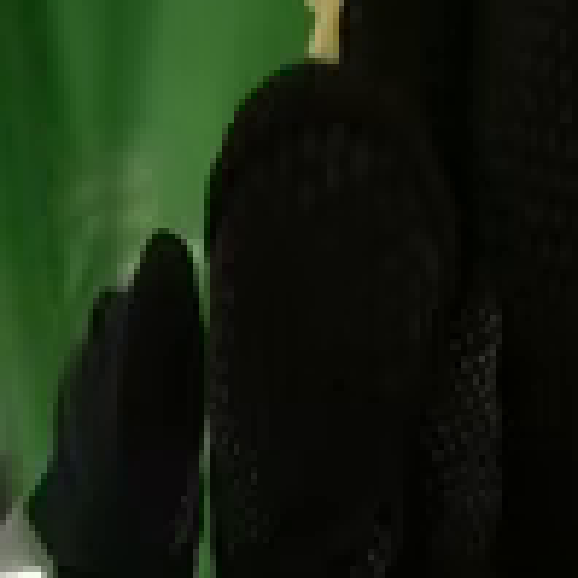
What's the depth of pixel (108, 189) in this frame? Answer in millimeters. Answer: about 1251 mm
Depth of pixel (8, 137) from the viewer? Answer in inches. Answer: about 48.5 in
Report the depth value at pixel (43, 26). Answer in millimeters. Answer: about 1215 mm
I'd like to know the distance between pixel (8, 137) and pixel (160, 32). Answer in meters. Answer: about 0.292 m
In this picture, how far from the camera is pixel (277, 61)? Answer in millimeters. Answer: about 1234 mm
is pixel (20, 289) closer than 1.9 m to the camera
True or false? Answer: true
